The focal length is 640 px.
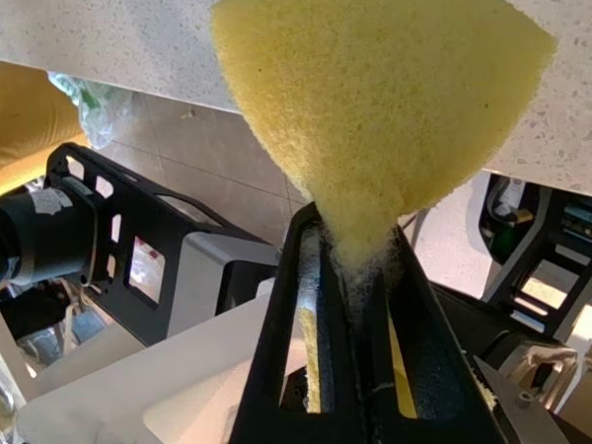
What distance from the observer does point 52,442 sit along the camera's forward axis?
303mm

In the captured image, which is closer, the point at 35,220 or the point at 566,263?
the point at 35,220

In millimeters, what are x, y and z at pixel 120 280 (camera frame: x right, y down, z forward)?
(-175, 59, 629)

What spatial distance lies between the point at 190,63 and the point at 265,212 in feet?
4.637

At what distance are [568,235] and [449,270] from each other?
0.258 m

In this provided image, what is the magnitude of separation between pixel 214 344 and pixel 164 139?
1719mm

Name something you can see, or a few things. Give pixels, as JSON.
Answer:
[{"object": "yellow sponge", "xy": [380, 80]}]

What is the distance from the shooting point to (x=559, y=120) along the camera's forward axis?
26.6 cm

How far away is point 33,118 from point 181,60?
6.150 ft

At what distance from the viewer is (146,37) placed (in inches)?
17.09

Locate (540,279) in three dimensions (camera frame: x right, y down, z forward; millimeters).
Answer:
(363, 87, 950)

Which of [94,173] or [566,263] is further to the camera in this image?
[566,263]

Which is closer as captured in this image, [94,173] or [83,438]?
[83,438]

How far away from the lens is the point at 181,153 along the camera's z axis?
2.009 metres

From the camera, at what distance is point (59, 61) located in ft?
1.751

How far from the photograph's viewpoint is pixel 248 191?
184.9 cm

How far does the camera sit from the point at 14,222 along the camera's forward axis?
56.9 cm

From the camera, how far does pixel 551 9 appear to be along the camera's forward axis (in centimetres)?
24.8
